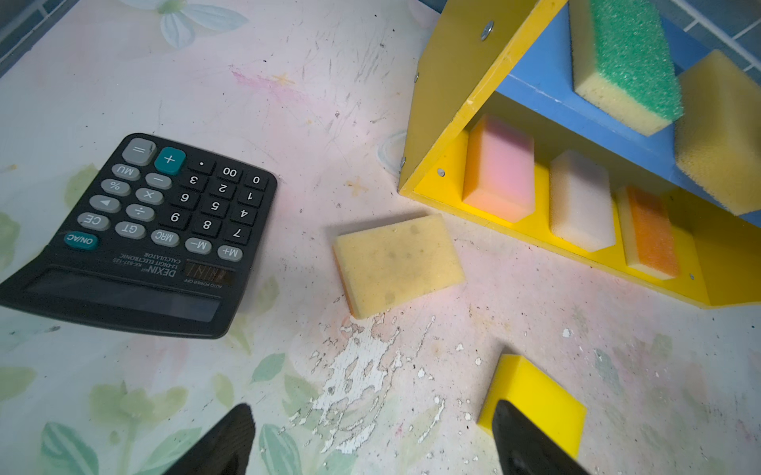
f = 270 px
Am I supposed to move up or down in my camera frame to point at the black calculator at (163, 230)?
up

Would a 0.2 m advance of the TCP along its approach vector fall short of the black calculator at (163, 230)? Answer yes or no.
no

Figure out whether the black calculator at (163, 230) lies left or right of the hand.
left

